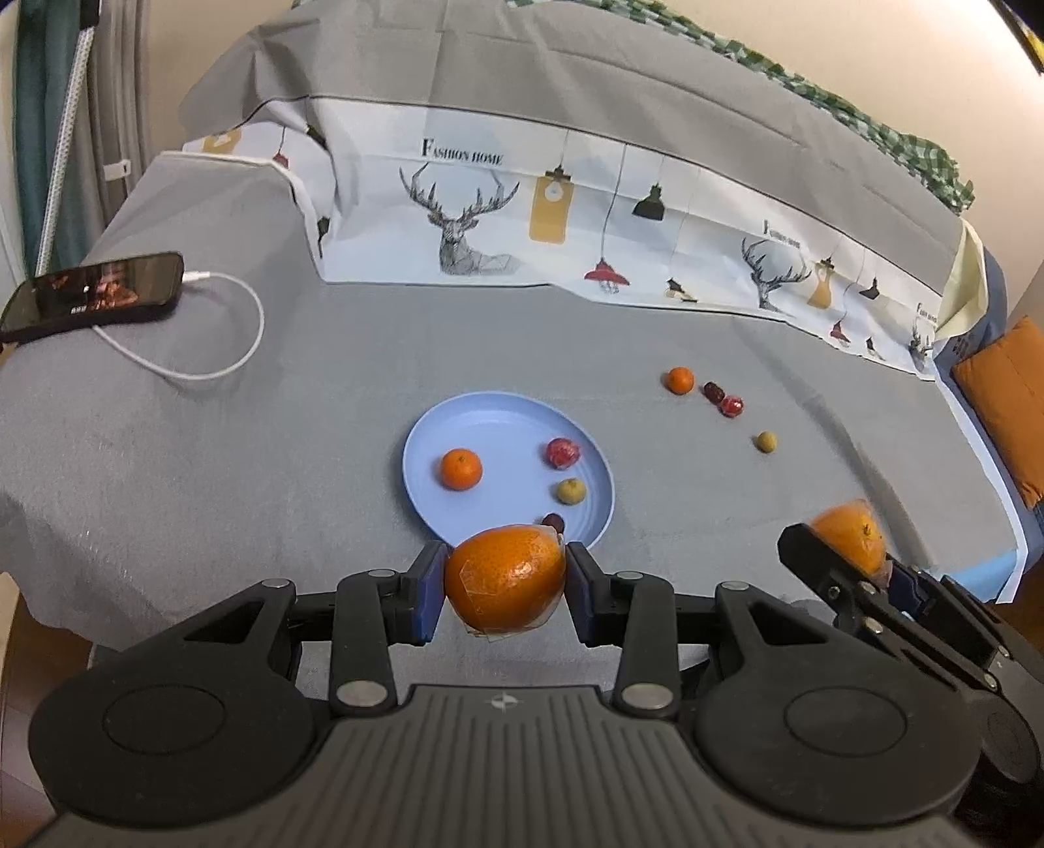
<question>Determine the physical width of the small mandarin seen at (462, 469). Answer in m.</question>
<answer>0.039m</answer>
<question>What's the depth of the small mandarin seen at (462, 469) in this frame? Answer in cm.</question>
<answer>42.0cm</answer>
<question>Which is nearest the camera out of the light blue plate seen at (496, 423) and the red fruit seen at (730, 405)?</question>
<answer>the light blue plate</answer>
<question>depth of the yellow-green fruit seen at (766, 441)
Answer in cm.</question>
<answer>57.6cm</answer>
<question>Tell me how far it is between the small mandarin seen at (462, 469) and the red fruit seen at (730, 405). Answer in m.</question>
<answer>0.387m</answer>
